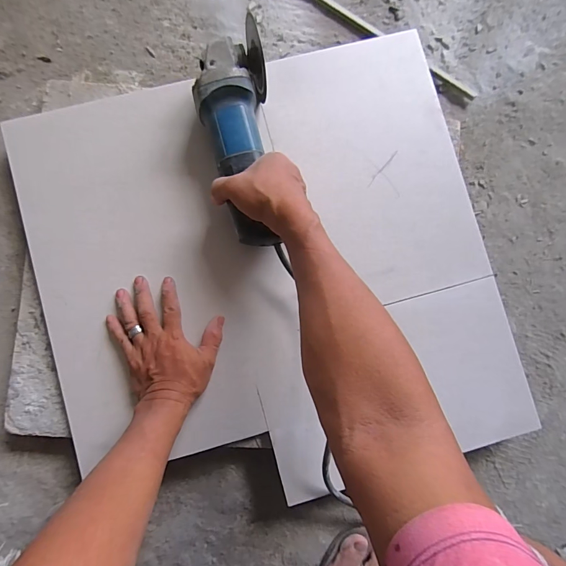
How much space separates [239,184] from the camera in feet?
1.309

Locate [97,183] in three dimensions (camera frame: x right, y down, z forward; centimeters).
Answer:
(-25.1, -13.4, 47.4)

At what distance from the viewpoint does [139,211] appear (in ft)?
1.576

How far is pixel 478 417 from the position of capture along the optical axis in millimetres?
489

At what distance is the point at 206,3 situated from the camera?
0.541 meters

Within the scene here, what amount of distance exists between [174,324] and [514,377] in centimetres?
45.7

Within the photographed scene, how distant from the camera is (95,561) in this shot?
249 millimetres

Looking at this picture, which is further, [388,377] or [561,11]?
[561,11]

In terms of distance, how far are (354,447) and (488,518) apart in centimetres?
8.3

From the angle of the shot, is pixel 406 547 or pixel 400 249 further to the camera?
pixel 400 249

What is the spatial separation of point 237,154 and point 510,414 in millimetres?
486

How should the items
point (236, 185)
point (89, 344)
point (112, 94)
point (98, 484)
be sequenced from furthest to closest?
point (112, 94)
point (89, 344)
point (236, 185)
point (98, 484)

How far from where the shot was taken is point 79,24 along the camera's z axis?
20.43 inches

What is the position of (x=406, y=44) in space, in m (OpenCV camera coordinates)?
(0.174, -0.341, 0.534)

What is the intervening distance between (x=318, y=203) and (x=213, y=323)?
0.715 feet

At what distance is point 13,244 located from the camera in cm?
48.9

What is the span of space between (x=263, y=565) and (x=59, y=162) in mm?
620

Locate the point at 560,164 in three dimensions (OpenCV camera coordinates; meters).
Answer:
(0.420, -0.180, 0.580)

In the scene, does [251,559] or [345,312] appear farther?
[251,559]

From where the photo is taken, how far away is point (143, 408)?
40.0 cm

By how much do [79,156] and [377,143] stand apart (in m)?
0.408

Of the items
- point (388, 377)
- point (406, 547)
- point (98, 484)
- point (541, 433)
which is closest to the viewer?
point (406, 547)

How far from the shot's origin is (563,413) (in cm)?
55.7
